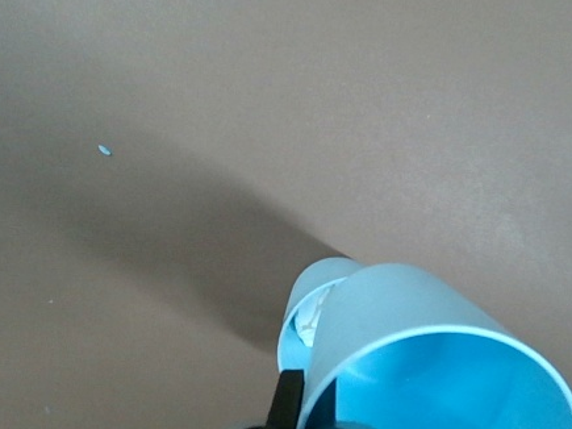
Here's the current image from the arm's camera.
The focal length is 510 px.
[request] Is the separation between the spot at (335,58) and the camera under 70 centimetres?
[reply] Yes
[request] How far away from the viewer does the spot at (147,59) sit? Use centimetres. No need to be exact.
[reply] Approximately 30 centimetres
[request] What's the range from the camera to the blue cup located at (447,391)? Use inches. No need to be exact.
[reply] Approximately 7 inches
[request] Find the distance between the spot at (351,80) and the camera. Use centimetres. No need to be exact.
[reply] Approximately 30 centimetres
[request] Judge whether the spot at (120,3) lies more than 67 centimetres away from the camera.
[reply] No
